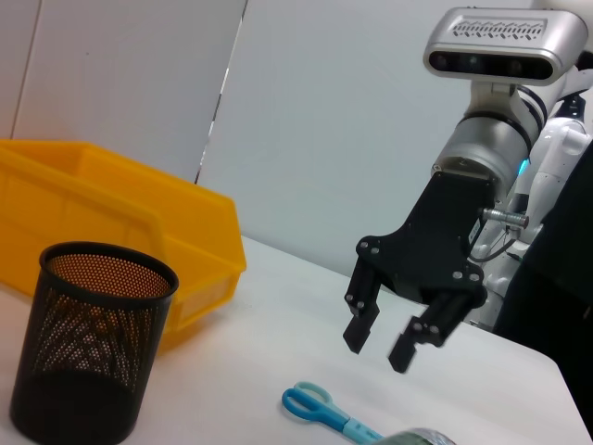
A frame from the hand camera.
how far between the pen holder at column 88, row 352 and point column 381, row 157

610 mm

As seen in the photo, which lies farther from the camera: the pen holder at column 88, row 352 or point column 410, row 420?

Point column 410, row 420

Give me the depth of point column 451, row 86.

810 mm

What depth would a depth sensor at the camera report for point column 377, row 268?

428 mm

Can you see whether point column 86, row 116 or point column 381, row 157 is farther from the camera?

Point column 381, row 157

